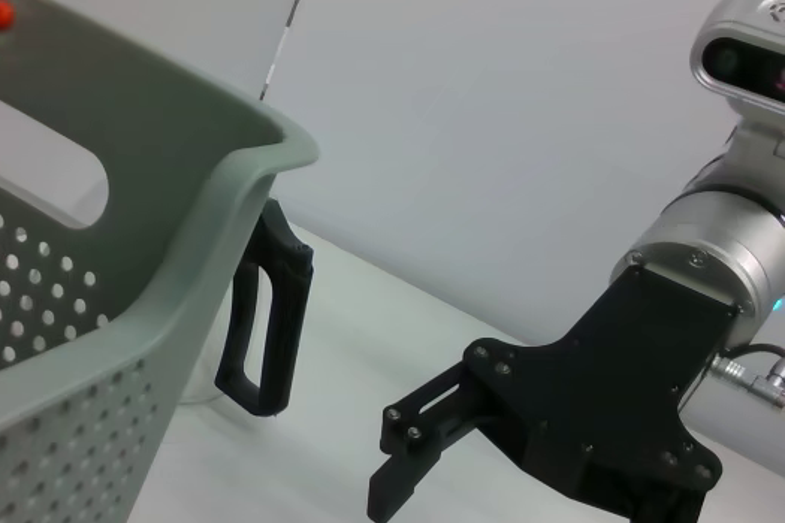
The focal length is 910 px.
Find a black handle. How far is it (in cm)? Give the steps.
Location: (274, 251)
Endpoints: (248, 411), (285, 216)
Apparent span = √((285 − 248)² + (411 − 216)²) = 198 px
Physical span ≈ 10.2 cm
Distance from the camera = focal length × physical span / apparent span = 910 × 10.2 / 198 = 46.9 cm
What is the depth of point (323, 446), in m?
0.510
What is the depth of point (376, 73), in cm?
81.9
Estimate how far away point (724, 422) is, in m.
0.797
